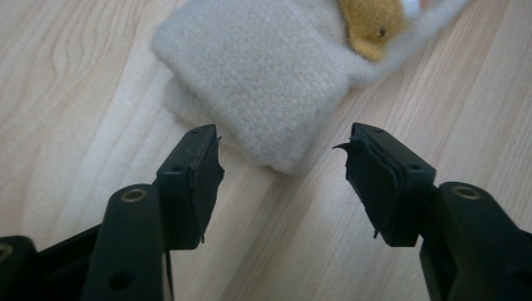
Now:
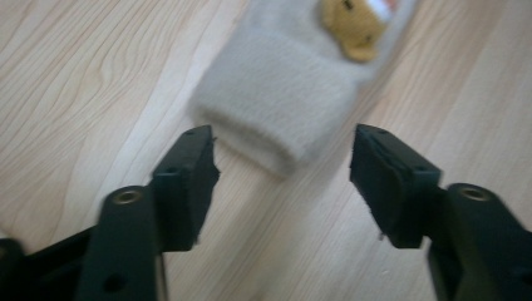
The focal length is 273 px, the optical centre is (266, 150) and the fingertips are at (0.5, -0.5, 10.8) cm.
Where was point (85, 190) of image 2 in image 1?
[47, 207]
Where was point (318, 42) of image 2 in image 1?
[319, 12]
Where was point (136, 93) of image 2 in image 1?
[99, 84]
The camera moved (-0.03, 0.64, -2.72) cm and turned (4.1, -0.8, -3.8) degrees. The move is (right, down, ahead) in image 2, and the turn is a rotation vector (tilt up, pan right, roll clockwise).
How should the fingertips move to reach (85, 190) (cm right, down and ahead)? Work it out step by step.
Match in image 1: (47, 207)
Lens distortion: small
Corrected for the turn = (47, 207) rotated by (-4.1, 0.8, 3.8) degrees = (46, 212)
Disparity in x = 46 - 85 = -39 px
Pixels from centre = 46 - 266 = -220 px
Depth = (focal length * move right - pixels from centre * move ahead) / disparity = (273 * (-0.03) - (-220) * (-2.72)) / (-39) = (-8.19 - 598.4) / (-39) = -606.59 / (-39) = 15.6 cm
Right of the camera = (x - centre x) * depth / focal length = (85 - 266) * 15.6 / 273 = -10.3 cm
Down from the camera = (y - centre y) * depth / focal length = (190 - 150) * 15.6 / 273 = 2.3 cm
From the fingertips = (right, down, depth) - fingertips = (-10.3, 2.3, 15.6) - (0.5, -0.5, 10.8) = (-10.8, 2.8, 4.8) cm
Between the fingers? no
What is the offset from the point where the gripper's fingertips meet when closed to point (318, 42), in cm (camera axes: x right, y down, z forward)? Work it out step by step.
Match in image 1: (319, 12)
Lens distortion: small
Corrected for the turn = (319, 12) rotated by (-4.1, 0.8, 3.8) degrees = (329, 39)
Disparity in x = 329 - 318 = 11 px
Pixels from centre = 329 - 266 = 63 px
Depth = (focal length * move right - pixels from centre * move ahead) / disparity = (273 * (-0.03) - 63 * (-2.72)) / 11 = (-8.19 - (-171.36)) / 11 = 163.17 / 11 = 14.8 cm
Right of the camera = (x - centre x) * depth / focal length = (318 - 266) * 14.8 / 273 = 2.8 cm
Down from the camera = (y - centre y) * depth / focal length = (42 - 150) * 14.8 / 273 = -5.9 cm
From the fingertips = (right, down, depth) - fingertips = (2.8, -5.9, 14.8) - (0.5, -0.5, 10.8) = (2.3, -5.4, 4.0) cm
Between the fingers? no
